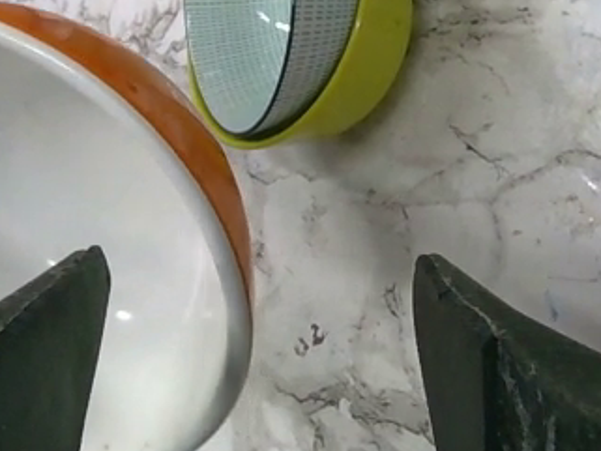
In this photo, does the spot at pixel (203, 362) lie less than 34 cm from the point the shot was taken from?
Yes

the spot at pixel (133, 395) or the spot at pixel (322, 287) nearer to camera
The spot at pixel (133, 395), it seems.

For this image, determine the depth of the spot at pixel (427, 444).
It's about 28.0 cm away.

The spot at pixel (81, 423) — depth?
Roughly 13.4 cm.

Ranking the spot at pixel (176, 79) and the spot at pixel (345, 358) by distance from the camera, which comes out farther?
My answer is the spot at pixel (176, 79).

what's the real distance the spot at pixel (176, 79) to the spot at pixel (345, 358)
Roughly 21.3 cm in a straight line.

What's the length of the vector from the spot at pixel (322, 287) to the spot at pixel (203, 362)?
17.0 cm or so.

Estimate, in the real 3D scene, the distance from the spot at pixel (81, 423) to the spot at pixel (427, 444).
Looks like 17.6 cm.

